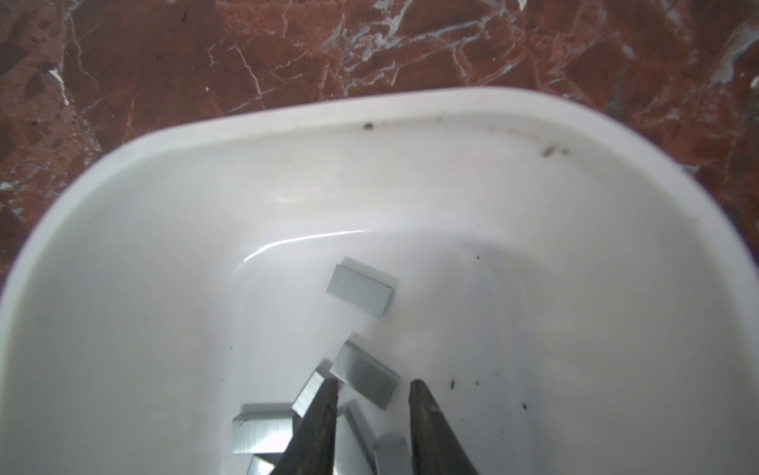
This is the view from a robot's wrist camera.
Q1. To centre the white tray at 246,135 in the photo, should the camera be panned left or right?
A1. Left

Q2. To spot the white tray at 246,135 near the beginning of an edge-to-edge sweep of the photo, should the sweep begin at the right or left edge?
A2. Left

